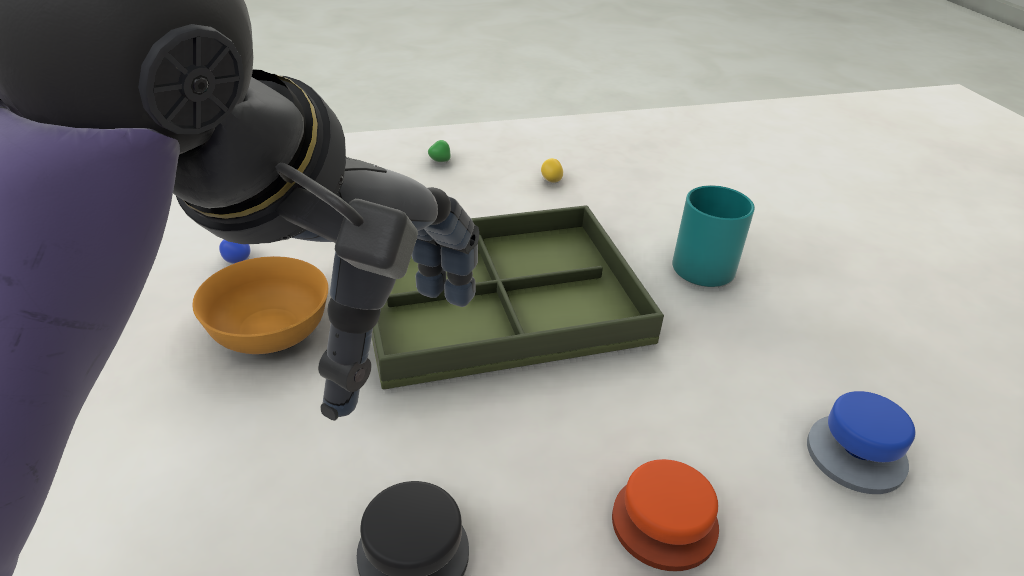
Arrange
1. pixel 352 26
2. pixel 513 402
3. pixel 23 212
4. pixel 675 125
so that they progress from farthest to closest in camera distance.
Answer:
pixel 352 26, pixel 675 125, pixel 513 402, pixel 23 212

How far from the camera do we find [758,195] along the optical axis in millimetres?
913

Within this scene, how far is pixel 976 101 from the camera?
1.199 meters

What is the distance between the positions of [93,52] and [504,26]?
12.830ft

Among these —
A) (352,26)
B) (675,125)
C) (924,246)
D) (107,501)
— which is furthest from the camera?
(352,26)

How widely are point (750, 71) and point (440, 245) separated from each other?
3.453 m

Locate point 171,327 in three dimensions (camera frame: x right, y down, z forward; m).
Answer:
(-0.317, 0.037, 0.667)

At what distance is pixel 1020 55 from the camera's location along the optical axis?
3836mm

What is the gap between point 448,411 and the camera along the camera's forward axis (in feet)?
1.965

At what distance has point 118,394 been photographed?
1.962 feet

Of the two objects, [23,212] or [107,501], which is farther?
[107,501]

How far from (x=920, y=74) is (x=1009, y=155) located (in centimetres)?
294.2

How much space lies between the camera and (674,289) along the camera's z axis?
2.452 feet

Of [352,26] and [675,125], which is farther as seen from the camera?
[352,26]

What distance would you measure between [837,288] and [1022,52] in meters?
4.143

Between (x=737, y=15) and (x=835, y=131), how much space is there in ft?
11.468

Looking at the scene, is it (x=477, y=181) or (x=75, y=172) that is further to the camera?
(x=477, y=181)

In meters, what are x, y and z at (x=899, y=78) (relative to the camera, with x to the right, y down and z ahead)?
(1.880, -1.016, 3.480)

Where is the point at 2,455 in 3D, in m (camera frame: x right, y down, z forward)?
(-0.147, 0.048, 0.207)

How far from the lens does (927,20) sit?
14.035 ft

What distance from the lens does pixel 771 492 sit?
54.8 centimetres

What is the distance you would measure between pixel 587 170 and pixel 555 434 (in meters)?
0.459

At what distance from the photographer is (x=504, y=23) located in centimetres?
388.8
